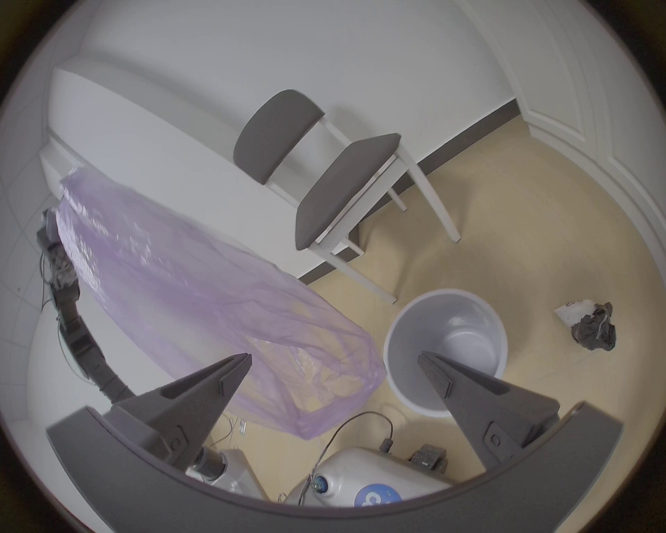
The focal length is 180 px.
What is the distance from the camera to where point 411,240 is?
751mm

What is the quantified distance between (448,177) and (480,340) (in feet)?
2.431

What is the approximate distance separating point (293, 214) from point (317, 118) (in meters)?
0.431

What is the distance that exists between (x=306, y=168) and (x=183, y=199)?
707 mm

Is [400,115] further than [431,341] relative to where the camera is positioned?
Yes

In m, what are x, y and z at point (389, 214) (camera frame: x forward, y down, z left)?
(0.962, -0.295, -0.314)

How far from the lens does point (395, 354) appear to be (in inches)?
13.97

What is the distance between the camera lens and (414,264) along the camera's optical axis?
68.1 centimetres

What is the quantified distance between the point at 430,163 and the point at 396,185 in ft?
0.737

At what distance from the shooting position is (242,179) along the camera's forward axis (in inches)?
27.07

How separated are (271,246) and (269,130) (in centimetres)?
61.8

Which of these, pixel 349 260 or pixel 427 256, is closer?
pixel 427 256

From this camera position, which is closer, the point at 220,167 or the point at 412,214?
the point at 220,167

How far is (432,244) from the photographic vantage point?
654mm

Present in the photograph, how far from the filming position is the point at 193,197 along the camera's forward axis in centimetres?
76.4

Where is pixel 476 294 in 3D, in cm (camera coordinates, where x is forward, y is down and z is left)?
(44.7, 8.0, -42.8)

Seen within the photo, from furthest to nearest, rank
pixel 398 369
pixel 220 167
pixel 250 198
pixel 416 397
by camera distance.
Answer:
pixel 250 198 → pixel 220 167 → pixel 398 369 → pixel 416 397

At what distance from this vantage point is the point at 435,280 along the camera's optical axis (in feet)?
1.898

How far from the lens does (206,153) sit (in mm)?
585

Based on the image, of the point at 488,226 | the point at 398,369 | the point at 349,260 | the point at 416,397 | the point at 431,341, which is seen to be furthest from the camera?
the point at 349,260

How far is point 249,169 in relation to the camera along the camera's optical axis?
2.054 ft

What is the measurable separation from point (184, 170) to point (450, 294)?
111.7 cm

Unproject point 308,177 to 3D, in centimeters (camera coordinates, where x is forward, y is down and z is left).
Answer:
(94.6, -50.4, 14.0)
